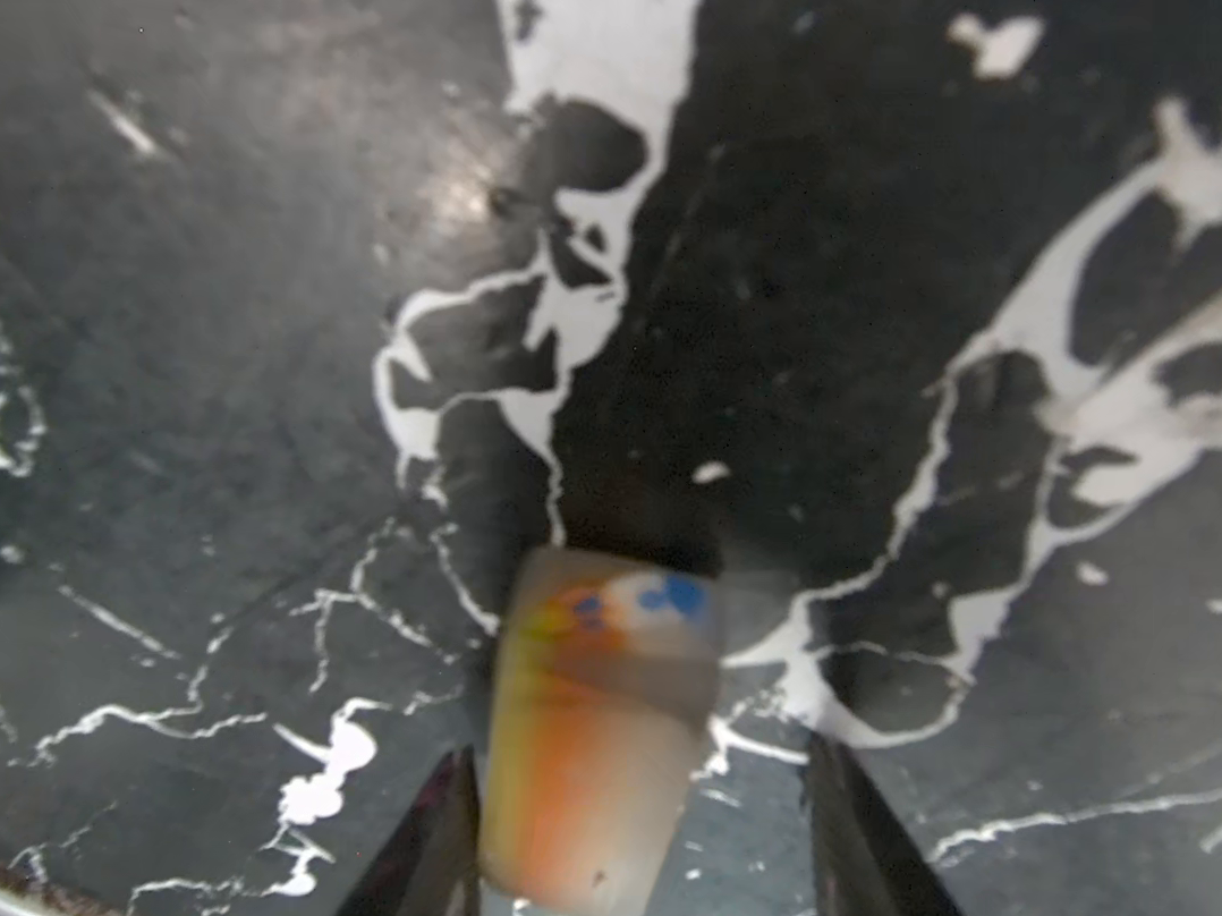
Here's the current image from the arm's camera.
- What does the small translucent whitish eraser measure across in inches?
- ~0.8 in
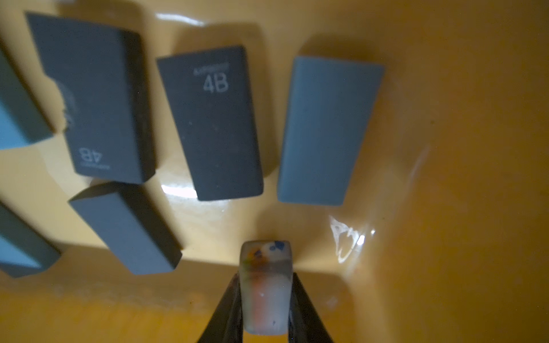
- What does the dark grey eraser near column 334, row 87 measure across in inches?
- ~1.0 in
